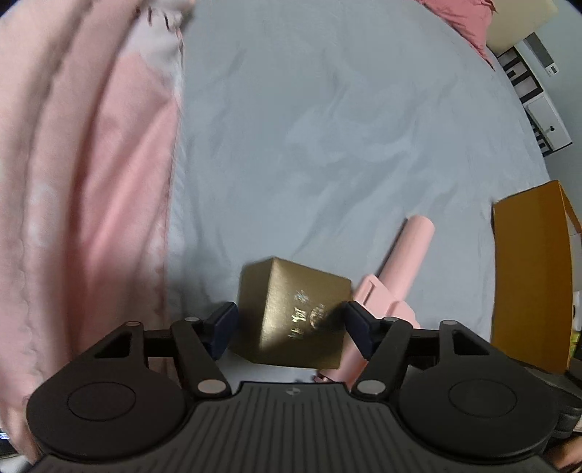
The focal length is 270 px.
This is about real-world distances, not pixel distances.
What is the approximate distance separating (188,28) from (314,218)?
0.244 meters

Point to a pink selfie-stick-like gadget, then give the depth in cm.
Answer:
(397, 269), 20.3 cm

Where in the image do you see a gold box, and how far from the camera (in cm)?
[295,313], 13.3 cm

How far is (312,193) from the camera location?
208 mm

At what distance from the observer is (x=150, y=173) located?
0.146 metres

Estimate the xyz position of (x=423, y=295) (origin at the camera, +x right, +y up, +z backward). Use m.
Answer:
(0.119, -0.047, -0.228)

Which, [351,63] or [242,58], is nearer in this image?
[242,58]

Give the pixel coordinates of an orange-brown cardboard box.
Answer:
(527, 277)

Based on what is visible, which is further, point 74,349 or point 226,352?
point 226,352

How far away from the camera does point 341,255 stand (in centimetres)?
20.5

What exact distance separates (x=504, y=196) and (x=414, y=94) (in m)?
0.230

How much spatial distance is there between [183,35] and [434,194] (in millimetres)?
317

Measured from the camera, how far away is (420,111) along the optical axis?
29.9 centimetres

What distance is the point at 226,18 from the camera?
22.3cm

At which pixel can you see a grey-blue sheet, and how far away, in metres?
[327, 127], 0.230 metres

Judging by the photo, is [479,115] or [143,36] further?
[479,115]

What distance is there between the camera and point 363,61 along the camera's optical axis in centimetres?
28.4

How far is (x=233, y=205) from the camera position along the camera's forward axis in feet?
0.598

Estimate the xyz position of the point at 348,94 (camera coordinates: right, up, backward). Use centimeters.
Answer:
(5.8, 16.0, -25.3)

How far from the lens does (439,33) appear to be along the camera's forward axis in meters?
0.475

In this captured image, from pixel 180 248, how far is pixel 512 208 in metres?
0.390
